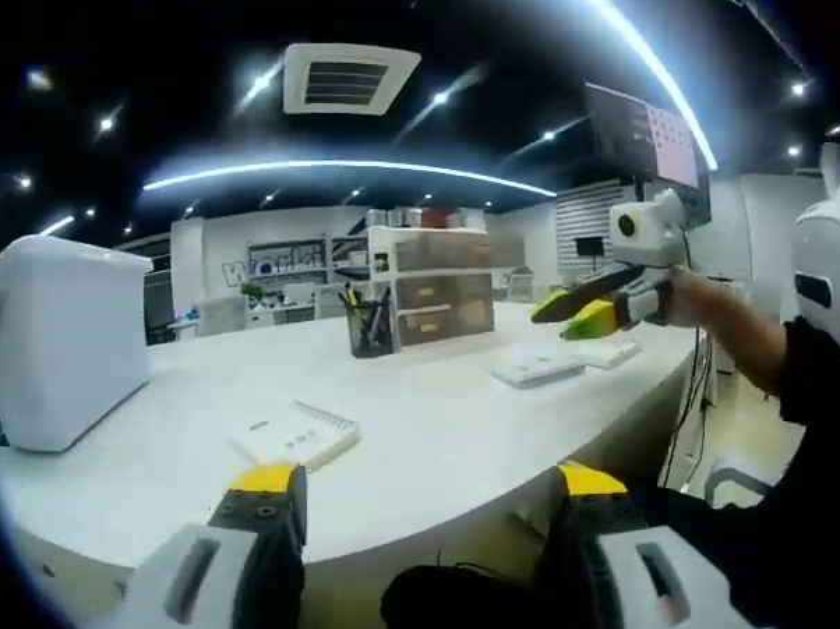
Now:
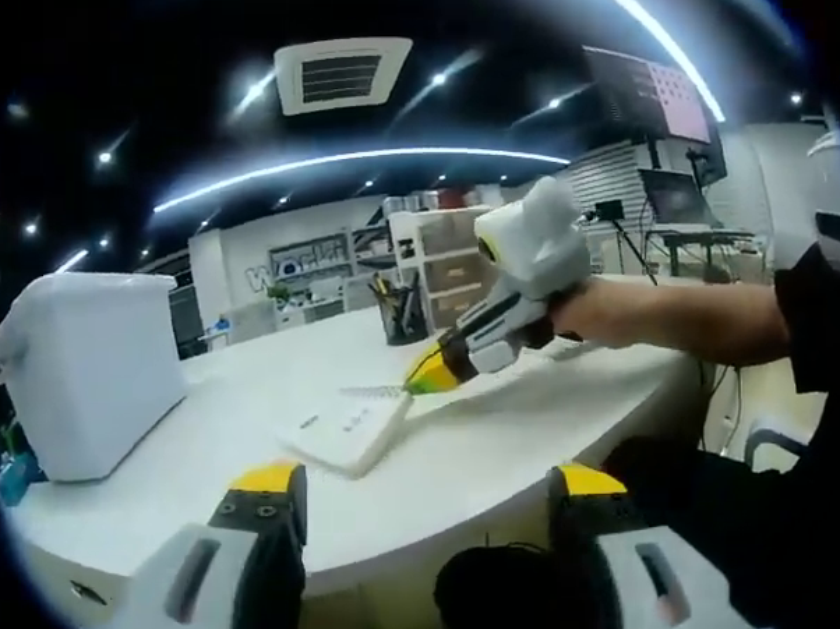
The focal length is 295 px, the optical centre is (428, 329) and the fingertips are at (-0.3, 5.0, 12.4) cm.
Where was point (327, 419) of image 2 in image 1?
[284, 422]
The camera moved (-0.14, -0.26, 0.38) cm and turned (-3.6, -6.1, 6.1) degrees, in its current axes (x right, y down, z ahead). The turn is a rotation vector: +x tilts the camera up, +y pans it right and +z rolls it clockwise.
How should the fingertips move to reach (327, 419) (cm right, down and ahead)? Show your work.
Match in image 1: (284, 422)
Lens distortion: too large to triangulate
Depth ≈ 25.3 cm
Right of the camera ≈ -9.4 cm
Down from the camera ≈ 8.3 cm
From the fingertips = (right, down, depth) − fingertips = (-9.4, 8.3, 25.3) − (-0.3, 5.0, 12.4) = (-9.1, 3.3, 12.9) cm
Would the fingertips close on that exact spot? no
